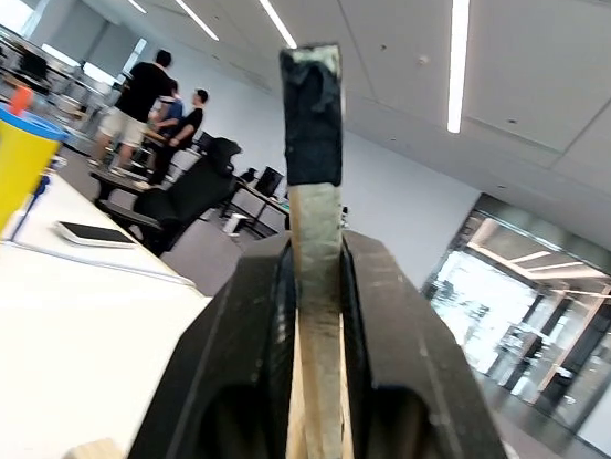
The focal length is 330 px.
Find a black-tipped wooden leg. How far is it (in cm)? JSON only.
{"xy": [314, 116], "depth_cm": 7.1}
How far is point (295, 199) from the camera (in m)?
0.077
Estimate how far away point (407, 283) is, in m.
0.069
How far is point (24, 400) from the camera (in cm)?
31.9
